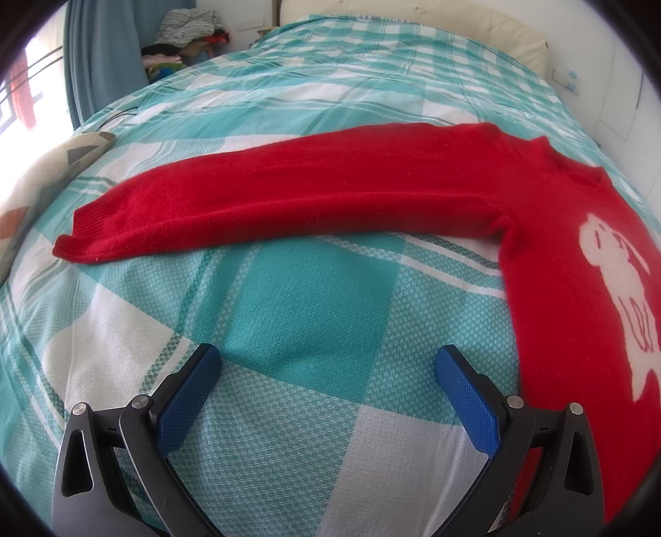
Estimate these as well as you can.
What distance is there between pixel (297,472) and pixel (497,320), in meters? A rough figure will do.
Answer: approx. 0.11m
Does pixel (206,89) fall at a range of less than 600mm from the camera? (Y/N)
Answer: Y
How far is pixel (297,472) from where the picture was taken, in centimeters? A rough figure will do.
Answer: approx. 6cm
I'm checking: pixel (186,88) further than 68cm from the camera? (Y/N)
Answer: N
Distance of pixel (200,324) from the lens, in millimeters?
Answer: approx. 98mm
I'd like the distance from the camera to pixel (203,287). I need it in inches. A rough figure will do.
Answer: approx. 4in
